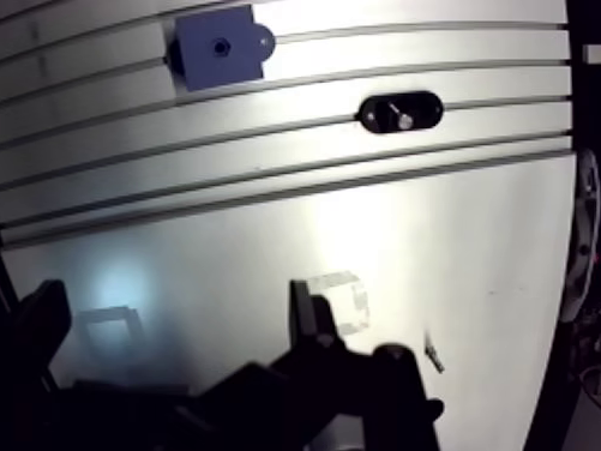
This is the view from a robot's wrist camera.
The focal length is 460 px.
Does the spot at pixel (79,41) fall at a range of less than 80 centimeters from the camera? Format: JSON
=> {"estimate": true}
Does the spot at pixel (236,320) fall at a range of less than 100 centimeters from the camera? Format: JSON
=> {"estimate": true}
Does the spot at pixel (88,268) fall at a range of less than 90 centimeters from the camera? Format: JSON
=> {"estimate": true}
Does the spot at pixel (454,164) fall at a range of less than 70 centimeters from the camera? Format: JSON
=> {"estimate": true}
Does the spot at pixel (102,72) fall at a range of less than 110 centimeters from the camera? Format: JSON
=> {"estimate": true}
